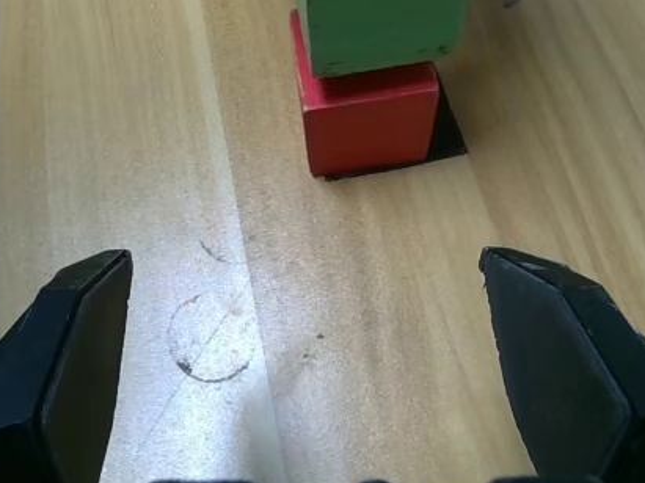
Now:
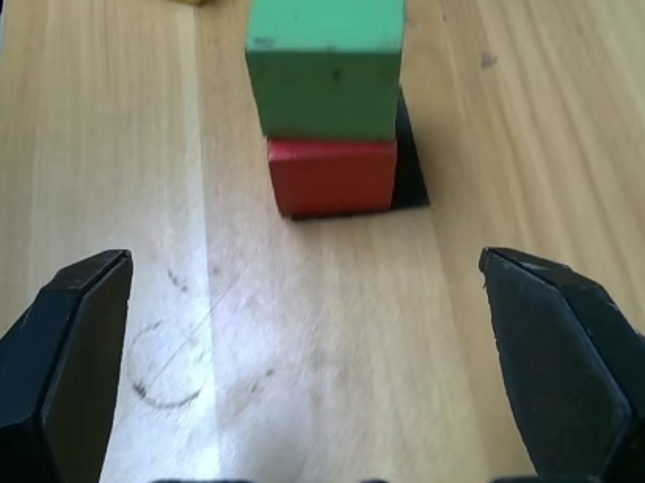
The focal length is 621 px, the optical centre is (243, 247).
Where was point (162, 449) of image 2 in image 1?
[215, 426]
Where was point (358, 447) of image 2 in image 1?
[423, 405]
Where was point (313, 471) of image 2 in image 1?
[378, 433]
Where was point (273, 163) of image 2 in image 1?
[308, 115]
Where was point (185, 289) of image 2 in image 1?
[221, 258]
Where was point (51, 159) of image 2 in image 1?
[62, 137]
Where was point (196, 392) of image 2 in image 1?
[245, 364]
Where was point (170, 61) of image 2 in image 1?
[177, 28]
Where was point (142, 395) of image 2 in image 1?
[187, 372]
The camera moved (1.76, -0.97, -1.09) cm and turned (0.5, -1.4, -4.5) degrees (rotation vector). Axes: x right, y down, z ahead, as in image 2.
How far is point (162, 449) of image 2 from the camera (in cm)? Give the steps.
Match in image 1: (215, 426)
Lens distortion: small
Without the rotation = (215, 426) rotated by (-0.5, 1.4, 4.5) degrees = (216, 430)
Disparity in x = 216 - 162 = 54 px
Pixels from centre = 216 - 243 = -27 px
Depth = (focal length * move right - pixels from centre * move ahead) / disparity = (621 * 1.76 - (-27) * (-1.09)) / 54 = (1092.96 - 29.43) / 54 = 1063.53 / 54 = 19.7 cm
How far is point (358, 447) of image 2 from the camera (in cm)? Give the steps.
Match in image 1: (423, 405)
Lens distortion: small
Without the rotation = (423, 405) rotated by (-0.5, 1.4, 4.5) degrees = (427, 426)
Disparity in x = 427 - 358 = 69 px
Pixels from centre = 427 - 243 = 184 px
Depth = (focal length * move right - pixels from centre * move ahead) / disparity = (621 * 1.76 - 184 * (-1.09)) / 69 = (1092.96 - (-200.56)) / 69 = 1293.52 / 69 = 18.7 cm
